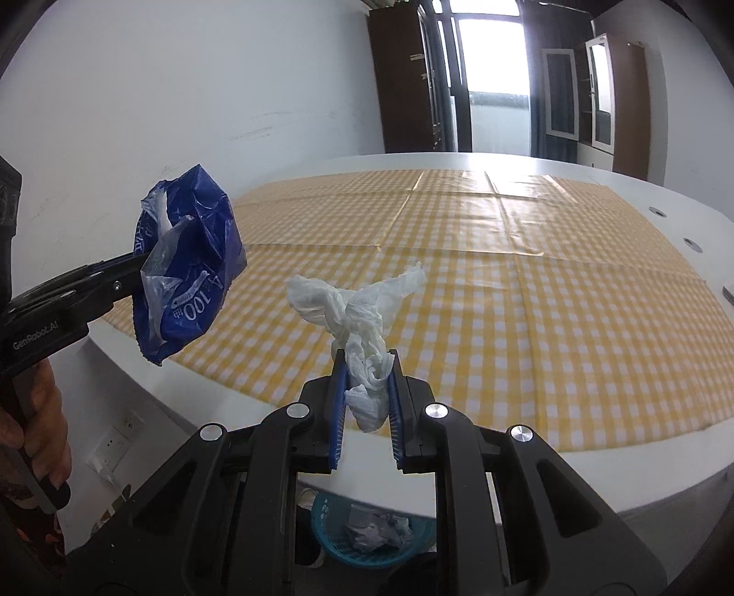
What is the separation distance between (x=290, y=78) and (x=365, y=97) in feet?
3.23

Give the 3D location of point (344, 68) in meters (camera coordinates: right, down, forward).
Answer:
(-0.144, -1.476, 1.427)

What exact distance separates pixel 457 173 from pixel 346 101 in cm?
129.0

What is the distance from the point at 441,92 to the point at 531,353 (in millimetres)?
3233

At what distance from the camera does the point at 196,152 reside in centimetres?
68.3

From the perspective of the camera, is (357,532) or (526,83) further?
(526,83)

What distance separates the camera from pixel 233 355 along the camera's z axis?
258 mm

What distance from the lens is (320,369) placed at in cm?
23.2

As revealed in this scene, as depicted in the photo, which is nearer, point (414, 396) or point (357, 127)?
point (414, 396)

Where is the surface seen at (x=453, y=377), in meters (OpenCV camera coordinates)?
(0.069, 0.067, 0.206)

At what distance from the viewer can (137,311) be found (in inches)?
4.19

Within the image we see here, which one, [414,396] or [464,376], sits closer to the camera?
[414,396]

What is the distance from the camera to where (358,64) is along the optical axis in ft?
5.25

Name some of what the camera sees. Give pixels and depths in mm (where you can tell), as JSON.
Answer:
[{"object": "yellow checked cloth", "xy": [527, 321], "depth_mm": 240}, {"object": "teal basket", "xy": [330, 545]}]

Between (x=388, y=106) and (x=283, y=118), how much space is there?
4.621 ft

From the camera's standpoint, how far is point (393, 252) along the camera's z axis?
14.94 inches

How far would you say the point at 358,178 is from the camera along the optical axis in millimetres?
764

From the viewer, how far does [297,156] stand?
1188 mm
